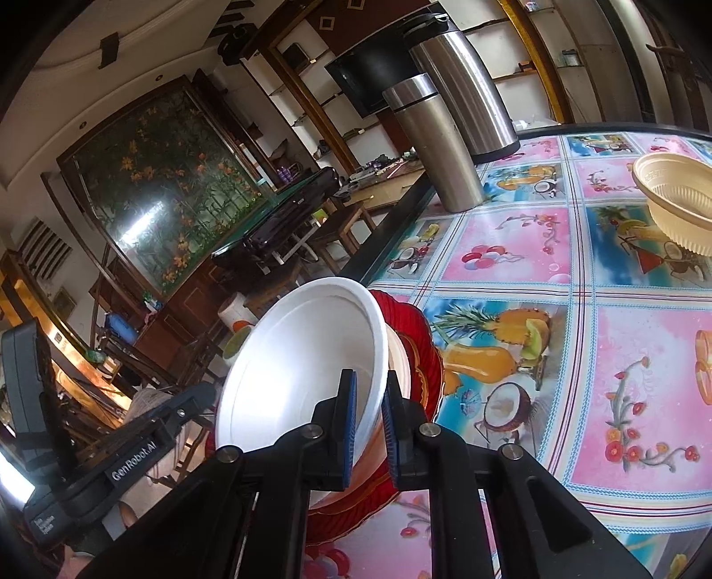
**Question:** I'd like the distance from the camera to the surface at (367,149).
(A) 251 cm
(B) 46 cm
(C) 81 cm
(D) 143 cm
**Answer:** A

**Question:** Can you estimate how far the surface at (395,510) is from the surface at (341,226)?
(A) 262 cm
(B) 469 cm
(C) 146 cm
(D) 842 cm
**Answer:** C

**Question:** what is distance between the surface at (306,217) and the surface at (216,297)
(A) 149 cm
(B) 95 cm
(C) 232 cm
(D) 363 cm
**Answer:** A

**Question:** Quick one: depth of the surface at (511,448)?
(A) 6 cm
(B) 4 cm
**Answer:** A

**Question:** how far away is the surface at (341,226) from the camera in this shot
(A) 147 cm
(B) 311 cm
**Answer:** A

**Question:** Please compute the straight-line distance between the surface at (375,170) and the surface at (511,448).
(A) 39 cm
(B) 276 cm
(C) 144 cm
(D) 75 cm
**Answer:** B

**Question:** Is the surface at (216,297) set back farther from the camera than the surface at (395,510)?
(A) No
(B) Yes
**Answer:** B

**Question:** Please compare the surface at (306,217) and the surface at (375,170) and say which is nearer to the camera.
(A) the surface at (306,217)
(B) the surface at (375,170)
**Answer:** A

